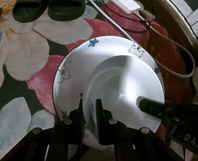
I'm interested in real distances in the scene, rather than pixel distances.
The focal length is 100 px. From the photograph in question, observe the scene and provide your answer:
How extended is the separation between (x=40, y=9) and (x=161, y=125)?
16.99 inches

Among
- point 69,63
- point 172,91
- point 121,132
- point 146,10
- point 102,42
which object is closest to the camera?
point 121,132

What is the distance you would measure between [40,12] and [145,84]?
0.277 meters

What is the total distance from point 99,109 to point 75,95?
0.068 meters

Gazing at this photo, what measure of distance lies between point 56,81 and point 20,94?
93 millimetres

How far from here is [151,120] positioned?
0.121 meters

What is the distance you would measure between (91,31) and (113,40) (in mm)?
85

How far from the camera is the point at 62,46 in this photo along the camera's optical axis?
0.197 meters

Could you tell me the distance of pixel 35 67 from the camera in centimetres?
17.2

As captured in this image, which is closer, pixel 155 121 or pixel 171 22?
pixel 155 121

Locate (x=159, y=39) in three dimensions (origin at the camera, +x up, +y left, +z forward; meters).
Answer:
(0.140, -0.216, 0.306)

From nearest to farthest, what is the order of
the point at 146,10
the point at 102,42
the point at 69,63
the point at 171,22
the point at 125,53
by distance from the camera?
1. the point at 69,63
2. the point at 102,42
3. the point at 125,53
4. the point at 171,22
5. the point at 146,10

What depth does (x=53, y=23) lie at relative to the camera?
203 millimetres

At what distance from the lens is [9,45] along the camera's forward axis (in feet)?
0.522

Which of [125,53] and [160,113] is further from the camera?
[125,53]

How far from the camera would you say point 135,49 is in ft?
0.596

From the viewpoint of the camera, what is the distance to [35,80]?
6.54 inches

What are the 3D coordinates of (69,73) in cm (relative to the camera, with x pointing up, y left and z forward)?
(1.0, 4.3, 14.7)

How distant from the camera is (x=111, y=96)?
14.9 centimetres

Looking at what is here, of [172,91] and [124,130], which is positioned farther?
[172,91]

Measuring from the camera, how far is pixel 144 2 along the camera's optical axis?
355 millimetres

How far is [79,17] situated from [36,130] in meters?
0.257

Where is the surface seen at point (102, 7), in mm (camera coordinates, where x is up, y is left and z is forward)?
(222, -15, 262)
